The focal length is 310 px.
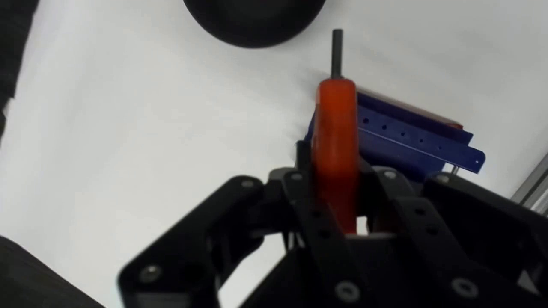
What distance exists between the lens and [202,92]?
495 millimetres

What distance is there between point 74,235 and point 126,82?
29.6cm

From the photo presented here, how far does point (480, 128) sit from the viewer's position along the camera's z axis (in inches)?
17.15

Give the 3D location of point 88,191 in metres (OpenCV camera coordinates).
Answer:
(-0.329, 0.063, 0.552)

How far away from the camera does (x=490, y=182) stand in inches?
17.56

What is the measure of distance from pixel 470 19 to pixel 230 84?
342 millimetres

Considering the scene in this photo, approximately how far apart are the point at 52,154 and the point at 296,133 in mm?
432

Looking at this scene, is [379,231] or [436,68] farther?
[436,68]

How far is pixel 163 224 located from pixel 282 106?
289mm

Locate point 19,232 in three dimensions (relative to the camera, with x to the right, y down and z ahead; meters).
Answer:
(-0.476, 0.144, 0.585)

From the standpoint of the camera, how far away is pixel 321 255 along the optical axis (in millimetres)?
75

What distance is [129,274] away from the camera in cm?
7.6

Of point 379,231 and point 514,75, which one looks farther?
point 514,75

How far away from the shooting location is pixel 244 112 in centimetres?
48.8

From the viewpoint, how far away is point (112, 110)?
1.716ft

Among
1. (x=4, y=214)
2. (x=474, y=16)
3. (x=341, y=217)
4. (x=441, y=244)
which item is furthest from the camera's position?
(x=4, y=214)

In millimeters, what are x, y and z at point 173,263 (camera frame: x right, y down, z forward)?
(-27, 28, 82)

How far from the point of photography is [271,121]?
19.05 inches

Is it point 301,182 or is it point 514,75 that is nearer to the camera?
point 301,182

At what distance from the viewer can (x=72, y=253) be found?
574 mm

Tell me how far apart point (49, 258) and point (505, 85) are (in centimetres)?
79.6

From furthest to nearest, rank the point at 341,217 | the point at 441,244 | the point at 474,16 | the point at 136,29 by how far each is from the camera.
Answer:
the point at 136,29 > the point at 474,16 > the point at 341,217 > the point at 441,244

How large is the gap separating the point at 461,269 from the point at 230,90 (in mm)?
449
